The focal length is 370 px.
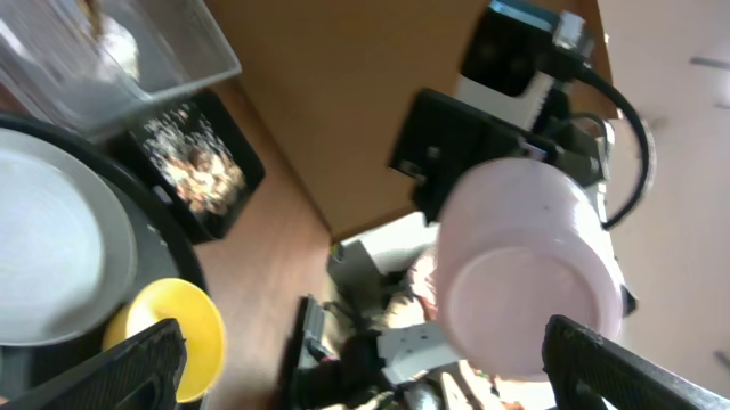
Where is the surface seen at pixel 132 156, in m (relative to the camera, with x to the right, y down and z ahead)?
(-0.282, -0.060, 0.446)

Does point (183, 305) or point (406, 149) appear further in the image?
point (183, 305)

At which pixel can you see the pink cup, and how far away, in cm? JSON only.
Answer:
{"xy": [525, 268], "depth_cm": 11.7}

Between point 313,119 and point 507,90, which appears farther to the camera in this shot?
point 313,119

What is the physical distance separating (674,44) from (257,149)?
9.067 ft

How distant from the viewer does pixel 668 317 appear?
2852 millimetres

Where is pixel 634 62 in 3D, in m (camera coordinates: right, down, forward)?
(1.720, -0.921, 2.340)

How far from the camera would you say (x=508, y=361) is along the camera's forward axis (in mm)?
124

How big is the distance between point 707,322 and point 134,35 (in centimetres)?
394.0

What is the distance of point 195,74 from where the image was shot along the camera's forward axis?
0.662 metres

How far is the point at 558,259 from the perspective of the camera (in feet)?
0.373

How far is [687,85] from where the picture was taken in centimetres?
234.1

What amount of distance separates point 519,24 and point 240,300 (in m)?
0.510

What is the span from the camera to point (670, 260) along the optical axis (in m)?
2.696

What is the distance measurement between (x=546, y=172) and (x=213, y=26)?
65.1cm

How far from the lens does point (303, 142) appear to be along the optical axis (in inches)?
36.49

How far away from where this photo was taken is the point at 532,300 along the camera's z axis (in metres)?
0.121

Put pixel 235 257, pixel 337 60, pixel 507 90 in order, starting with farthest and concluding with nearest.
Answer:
pixel 337 60
pixel 235 257
pixel 507 90
